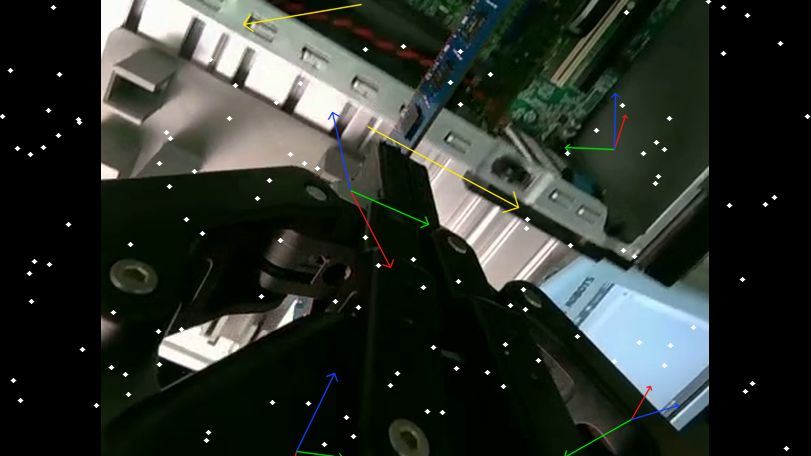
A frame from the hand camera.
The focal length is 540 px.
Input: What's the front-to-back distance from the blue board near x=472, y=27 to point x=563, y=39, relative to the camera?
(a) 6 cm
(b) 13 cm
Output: b
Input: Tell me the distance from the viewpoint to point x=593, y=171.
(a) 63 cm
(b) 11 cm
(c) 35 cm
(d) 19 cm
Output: c
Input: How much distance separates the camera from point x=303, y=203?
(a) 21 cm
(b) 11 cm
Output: b
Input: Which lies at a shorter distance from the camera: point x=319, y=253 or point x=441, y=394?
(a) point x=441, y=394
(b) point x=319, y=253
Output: a
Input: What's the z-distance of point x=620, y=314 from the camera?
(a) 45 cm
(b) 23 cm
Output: a
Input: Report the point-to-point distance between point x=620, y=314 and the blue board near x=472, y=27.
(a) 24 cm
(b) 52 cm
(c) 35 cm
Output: c
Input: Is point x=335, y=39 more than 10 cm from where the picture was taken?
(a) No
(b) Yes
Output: b
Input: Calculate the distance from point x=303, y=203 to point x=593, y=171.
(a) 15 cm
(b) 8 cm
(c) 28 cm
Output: c
